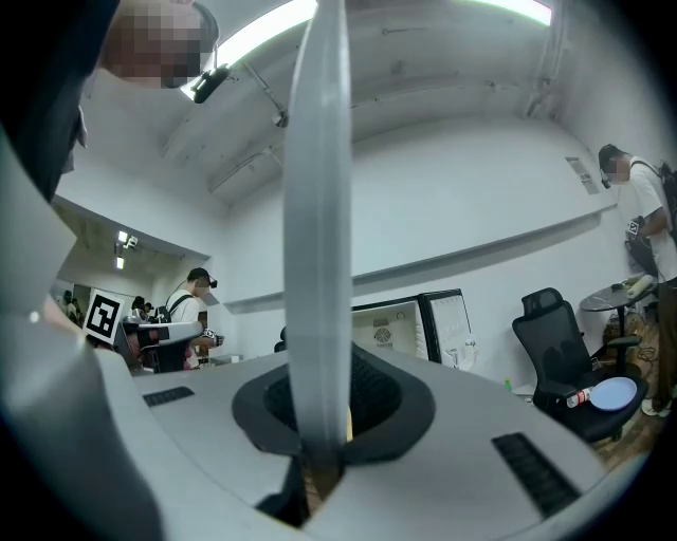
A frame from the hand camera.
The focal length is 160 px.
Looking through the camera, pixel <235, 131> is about one hundred forty-eight centimetres away.
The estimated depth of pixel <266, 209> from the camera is two hundred centimetres.
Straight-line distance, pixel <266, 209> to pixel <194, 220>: one hundred seventeen centimetres.
